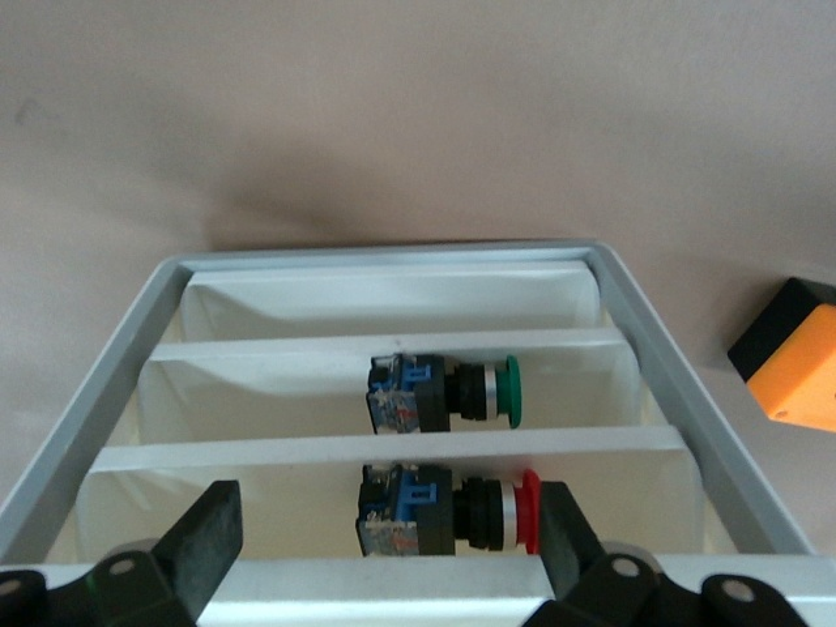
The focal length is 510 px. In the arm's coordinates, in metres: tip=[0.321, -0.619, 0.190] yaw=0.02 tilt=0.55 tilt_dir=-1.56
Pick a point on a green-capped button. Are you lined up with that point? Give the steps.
Green-capped button: pixel (444, 393)
Going straight down, the gripper lands at: (390, 510)
Offset right in the image ~ 0.020 m
Offset up in the image ~ -0.033 m (measured parallel to the ground, though from here the point appears above the landing spot)
Image right, in the arm's axes = (cos(yaw), sin(yaw)) = (cos(0.02), sin(0.02)) = (1.000, 0.020)
Image up, in the arm's axes = (-sin(yaw), cos(yaw)) = (-0.020, 1.000)
Move = offset right * image right + offset up * image up = 0.020 * (1.000, 0.020) + (-0.033) * (-0.020, 1.000) = (0.021, -0.033) m
New position = tip + move = (0.321, -0.619) + (0.021, -0.033) = (0.342, -0.652) m
Length of the move = sqrt(0.021**2 + (-0.033)**2) = 0.039 m
Lined up (within 0.02 m)? 0.039 >= 0.02, so no
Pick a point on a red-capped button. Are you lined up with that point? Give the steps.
Red-capped button: pixel (450, 511)
Going straight down, the gripper lands at: (390, 510)
Offset right in the image ~ 0.020 m
Offset up in the image ~ -0.040 m
Image right, in the arm's axes = (cos(yaw), sin(yaw)) = (cos(0.02), sin(0.02)) = (1.000, 0.020)
Image up, in the arm's axes = (-sin(yaw), cos(yaw)) = (-0.020, 1.000)
Move = offset right * image right + offset up * image up = 0.020 * (1.000, 0.020) + (-0.040) * (-0.020, 1.000) = (0.021, -0.040) m
New position = tip + move = (0.321, -0.619) + (0.021, -0.040) = (0.342, -0.659) m
Length of the move = sqrt(0.021**2 + (-0.040)**2) = 0.045 m
Lined up (within 0.02 m)? 0.045 >= 0.02, so no
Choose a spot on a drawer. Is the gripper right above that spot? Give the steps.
Drawer: pixel (391, 257)
Going straight down, the gripper lands at: (390, 510)
Offset right in the image ~ -0.009 m
Offset up in the image ~ -0.012 m (measured parallel to the ground, though from here the point appears above the landing spot)
Image right, in the arm's axes = (cos(yaw), sin(yaw)) = (cos(0.02), sin(0.02)) = (1.000, 0.020)
Image up, in the arm's axes = (-sin(yaw), cos(yaw)) = (-0.020, 1.000)
Move = offset right * image right + offset up * image up = -0.009 * (1.000, 0.020) + (-0.012) * (-0.020, 1.000) = (-0.009, -0.012) m
New position = tip + move = (0.321, -0.619) + (-0.009, -0.012) = (0.312, -0.631) m
Length of the move = sqrt((-0.009)**2 + (-0.012)**2) = 0.015 m
Lined up (within 0.02 m)? 0.015 < 0.02, so yes
